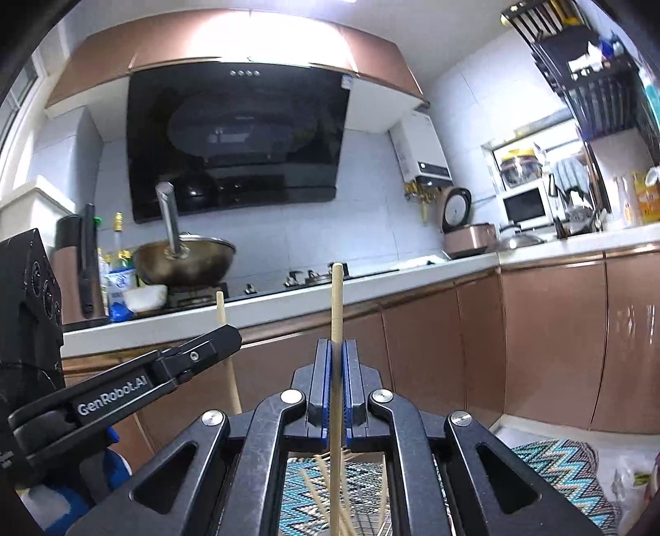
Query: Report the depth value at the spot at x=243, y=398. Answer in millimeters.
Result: Depth: 417 mm.
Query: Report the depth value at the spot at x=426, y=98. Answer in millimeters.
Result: Depth: 1503 mm.
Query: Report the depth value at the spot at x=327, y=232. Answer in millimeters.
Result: Depth: 1162 mm.
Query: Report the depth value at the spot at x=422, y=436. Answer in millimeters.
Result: Depth: 60 mm.
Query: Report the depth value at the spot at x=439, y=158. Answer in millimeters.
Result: Depth: 1384 mm.
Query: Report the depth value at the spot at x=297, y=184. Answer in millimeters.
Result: Depth: 1021 mm.
